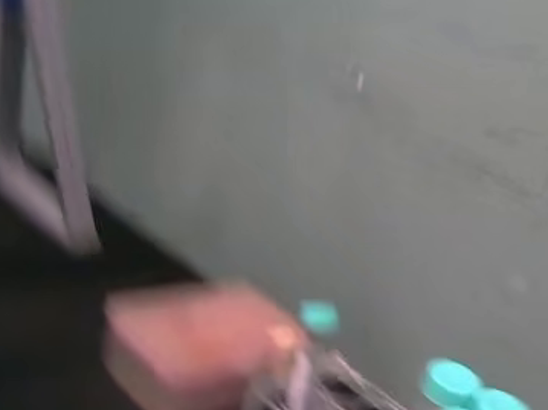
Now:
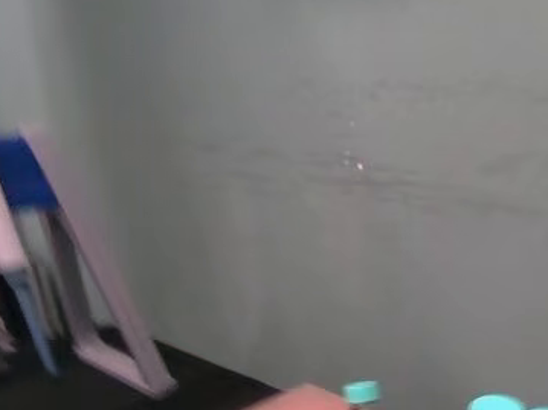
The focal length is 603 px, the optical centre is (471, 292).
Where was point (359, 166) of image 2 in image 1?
[359, 80]
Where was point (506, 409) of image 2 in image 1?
[462, 380]
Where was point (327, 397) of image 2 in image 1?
[266, 303]
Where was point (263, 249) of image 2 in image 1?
[225, 128]
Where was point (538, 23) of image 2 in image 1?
out of view
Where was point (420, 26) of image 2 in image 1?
out of view
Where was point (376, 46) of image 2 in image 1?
out of view
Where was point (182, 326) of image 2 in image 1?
[106, 177]
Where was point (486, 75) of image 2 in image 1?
[523, 38]
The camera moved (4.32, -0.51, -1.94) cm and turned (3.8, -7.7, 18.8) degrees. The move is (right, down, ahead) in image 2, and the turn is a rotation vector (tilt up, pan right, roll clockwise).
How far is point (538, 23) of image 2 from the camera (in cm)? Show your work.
In image 1: out of view, so can't triangulate
Depth by eye ≈ 65.5 cm
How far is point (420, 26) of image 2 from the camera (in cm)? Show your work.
In image 1: out of view, so can't triangulate
Depth by eye ≈ 73.8 cm
